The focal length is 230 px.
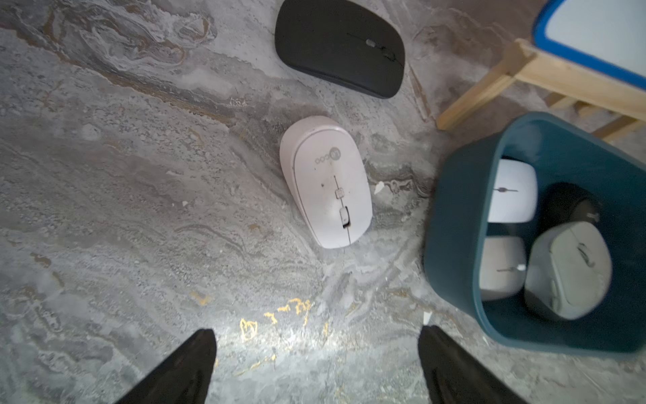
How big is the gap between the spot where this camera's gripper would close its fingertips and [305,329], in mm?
102

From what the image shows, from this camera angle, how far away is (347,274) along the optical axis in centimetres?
19.5

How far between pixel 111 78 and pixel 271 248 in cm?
15.1

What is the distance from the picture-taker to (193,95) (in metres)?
0.161

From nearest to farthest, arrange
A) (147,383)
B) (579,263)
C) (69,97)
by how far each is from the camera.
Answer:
(147,383)
(69,97)
(579,263)

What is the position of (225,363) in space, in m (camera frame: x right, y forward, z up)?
(-0.069, 0.171, -0.112)

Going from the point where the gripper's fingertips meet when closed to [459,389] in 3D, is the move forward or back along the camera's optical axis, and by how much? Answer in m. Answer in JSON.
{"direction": "back", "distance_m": 0.025}

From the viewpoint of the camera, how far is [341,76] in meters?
0.174

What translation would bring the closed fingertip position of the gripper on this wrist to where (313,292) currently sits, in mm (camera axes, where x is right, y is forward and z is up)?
(-3, 93, -17)

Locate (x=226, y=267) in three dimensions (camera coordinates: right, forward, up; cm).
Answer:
(-6.8, 17.0, -4.4)

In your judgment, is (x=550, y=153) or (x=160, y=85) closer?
(x=160, y=85)

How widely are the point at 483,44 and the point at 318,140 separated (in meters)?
0.212

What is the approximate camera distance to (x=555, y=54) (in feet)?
0.446

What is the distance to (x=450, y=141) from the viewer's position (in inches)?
8.68

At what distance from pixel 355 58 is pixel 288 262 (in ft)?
0.520

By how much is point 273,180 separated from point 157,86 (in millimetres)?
98

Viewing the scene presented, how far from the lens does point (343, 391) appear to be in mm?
196

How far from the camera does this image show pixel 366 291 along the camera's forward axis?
20.1 centimetres

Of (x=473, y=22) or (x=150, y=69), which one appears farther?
(x=473, y=22)

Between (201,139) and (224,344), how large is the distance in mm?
143

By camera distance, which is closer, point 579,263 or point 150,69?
point 150,69

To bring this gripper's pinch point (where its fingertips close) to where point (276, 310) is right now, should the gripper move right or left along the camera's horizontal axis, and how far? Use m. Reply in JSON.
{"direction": "left", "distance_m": 0.033}

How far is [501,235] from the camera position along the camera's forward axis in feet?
0.766

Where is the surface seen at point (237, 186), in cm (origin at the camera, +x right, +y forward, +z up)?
(-6.0, 17.1, 1.3)

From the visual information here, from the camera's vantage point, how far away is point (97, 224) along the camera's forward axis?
5.84 inches

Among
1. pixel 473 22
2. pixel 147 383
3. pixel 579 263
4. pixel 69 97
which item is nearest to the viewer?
pixel 147 383
